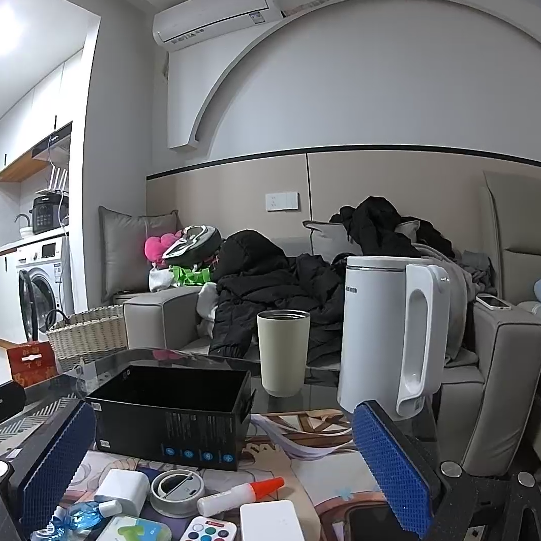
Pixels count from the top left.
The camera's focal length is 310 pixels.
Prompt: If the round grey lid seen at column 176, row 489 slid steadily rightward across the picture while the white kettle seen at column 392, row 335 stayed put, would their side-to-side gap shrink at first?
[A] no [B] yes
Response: B

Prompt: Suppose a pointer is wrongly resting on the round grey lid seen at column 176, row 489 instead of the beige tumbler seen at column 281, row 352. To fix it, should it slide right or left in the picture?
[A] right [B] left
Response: A

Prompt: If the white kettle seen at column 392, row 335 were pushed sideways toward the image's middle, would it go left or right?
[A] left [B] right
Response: A

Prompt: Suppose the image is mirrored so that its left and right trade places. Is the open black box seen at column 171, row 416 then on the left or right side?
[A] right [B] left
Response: A

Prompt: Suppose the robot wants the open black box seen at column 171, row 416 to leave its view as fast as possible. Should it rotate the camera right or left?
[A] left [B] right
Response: B

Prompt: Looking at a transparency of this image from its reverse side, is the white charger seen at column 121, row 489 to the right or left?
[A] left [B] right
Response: B

